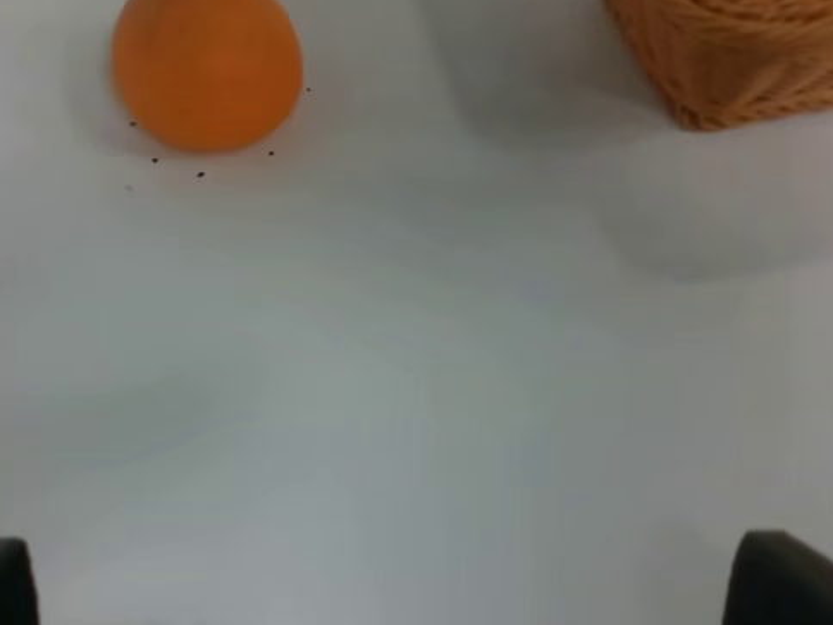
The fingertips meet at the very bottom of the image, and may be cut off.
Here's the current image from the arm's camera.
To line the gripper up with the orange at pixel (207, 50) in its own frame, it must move 2.3 centimetres up.
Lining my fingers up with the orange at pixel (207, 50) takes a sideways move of 6.1 centimetres to the left.
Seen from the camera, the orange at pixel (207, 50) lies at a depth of 42.7 centimetres.
